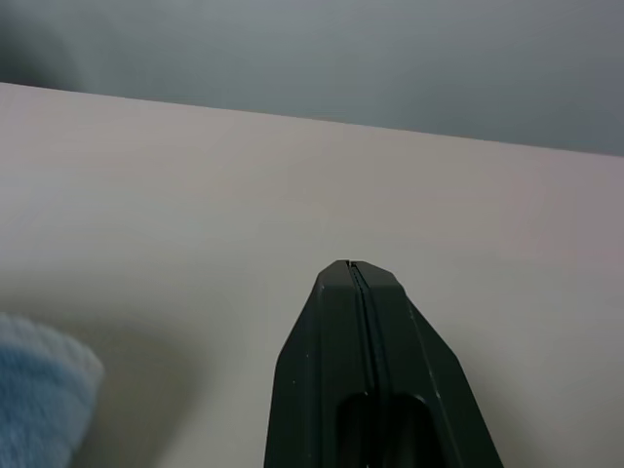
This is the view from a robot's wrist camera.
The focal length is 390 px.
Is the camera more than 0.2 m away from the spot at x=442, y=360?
No.
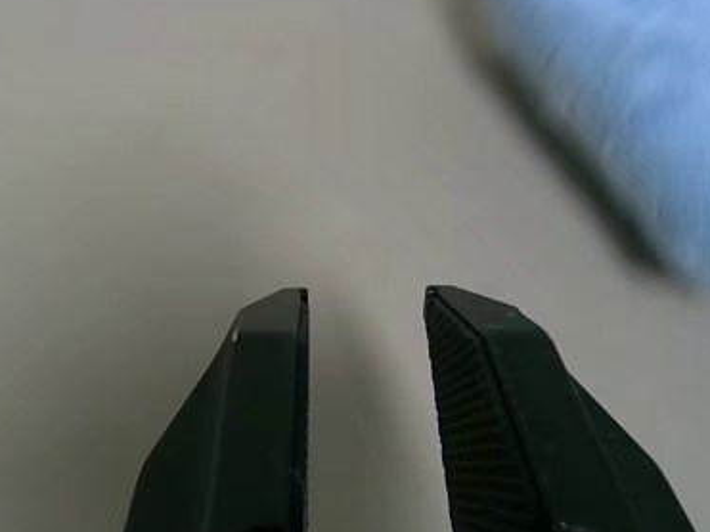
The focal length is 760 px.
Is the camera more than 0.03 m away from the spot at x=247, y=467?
Yes.
